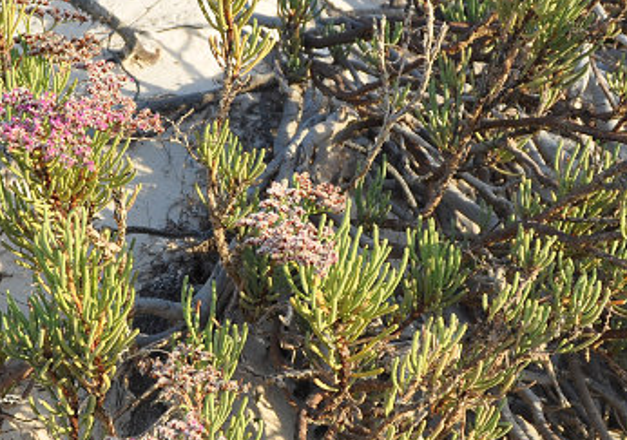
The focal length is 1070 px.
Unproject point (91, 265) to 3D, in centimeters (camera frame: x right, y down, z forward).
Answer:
(-64, 13, 301)

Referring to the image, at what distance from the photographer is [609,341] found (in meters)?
4.42

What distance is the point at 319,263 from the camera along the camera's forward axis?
301 centimetres

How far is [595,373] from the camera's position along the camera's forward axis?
4.89 metres

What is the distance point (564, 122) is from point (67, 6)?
10.7 ft

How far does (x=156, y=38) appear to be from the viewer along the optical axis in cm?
631

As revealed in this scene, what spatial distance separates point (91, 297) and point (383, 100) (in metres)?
1.75

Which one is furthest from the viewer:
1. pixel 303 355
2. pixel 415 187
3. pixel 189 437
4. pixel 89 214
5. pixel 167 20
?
pixel 167 20

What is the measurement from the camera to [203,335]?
11.0ft

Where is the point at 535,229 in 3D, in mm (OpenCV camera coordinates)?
(816, 35, 4048)

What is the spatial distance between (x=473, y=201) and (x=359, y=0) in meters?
2.90

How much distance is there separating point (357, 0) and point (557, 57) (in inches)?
132

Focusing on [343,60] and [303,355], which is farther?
[343,60]

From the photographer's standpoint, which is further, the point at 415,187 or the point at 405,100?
the point at 415,187

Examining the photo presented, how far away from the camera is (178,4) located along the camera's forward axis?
6657 millimetres

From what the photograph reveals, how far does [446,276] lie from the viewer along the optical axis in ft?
12.1

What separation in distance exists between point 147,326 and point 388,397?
65.8 inches

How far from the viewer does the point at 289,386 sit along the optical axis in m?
4.56

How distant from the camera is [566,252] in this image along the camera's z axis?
13.2 ft

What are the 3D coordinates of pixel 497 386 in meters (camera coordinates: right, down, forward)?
(0.63, 0.58, 3.78)

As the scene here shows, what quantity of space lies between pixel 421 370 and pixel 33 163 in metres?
1.30

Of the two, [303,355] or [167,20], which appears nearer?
[303,355]

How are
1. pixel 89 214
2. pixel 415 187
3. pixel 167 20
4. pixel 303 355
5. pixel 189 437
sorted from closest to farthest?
1. pixel 189 437
2. pixel 89 214
3. pixel 303 355
4. pixel 415 187
5. pixel 167 20
